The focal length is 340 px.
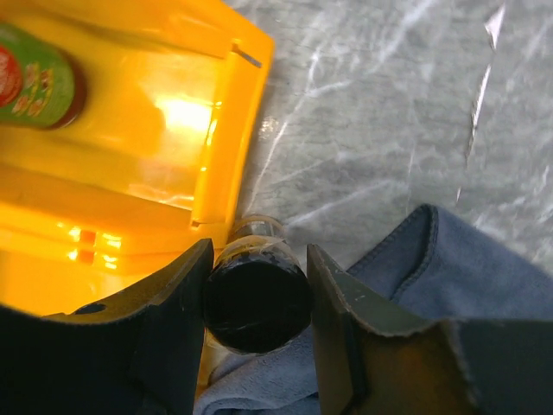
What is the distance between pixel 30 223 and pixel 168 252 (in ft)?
0.198

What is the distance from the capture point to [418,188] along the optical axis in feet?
0.728

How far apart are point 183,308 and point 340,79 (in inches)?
6.77

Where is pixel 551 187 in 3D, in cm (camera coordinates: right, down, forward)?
(18.2, -1.5, 22.1)

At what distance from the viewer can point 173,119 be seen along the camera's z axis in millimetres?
215

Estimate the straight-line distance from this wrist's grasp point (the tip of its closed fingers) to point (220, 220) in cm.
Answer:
4.8

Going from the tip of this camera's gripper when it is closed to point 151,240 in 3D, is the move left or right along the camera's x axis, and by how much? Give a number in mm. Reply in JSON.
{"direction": "left", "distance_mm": 52}

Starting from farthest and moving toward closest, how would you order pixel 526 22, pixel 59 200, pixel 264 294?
pixel 526 22
pixel 59 200
pixel 264 294

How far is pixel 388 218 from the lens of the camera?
22.5 centimetres

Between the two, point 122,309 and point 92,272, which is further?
point 92,272

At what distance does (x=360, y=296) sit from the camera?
8.8cm

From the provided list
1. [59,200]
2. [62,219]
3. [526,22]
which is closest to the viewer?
[62,219]

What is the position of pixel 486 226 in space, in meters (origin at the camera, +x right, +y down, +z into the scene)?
(0.142, 0.012, 0.225)

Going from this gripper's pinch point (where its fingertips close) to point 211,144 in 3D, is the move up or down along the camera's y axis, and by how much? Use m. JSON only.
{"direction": "up", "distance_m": 0.051}

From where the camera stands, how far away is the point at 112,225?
155 millimetres

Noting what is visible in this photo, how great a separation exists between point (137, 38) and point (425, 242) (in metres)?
0.219

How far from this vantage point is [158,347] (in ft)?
0.260

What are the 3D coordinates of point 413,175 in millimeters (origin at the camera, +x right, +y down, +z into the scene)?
(90, -22, 221)

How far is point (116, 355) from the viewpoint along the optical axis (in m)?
0.059

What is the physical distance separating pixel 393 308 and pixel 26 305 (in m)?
0.261

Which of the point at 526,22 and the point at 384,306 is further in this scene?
the point at 526,22

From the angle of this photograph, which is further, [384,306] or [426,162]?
[426,162]

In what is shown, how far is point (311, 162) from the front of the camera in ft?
0.723

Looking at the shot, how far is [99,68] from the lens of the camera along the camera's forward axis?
211 mm

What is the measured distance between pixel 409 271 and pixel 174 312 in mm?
174

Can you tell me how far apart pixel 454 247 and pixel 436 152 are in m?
0.062

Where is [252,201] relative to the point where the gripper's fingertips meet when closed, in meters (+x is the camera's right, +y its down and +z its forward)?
(-0.009, -0.023, 0.076)
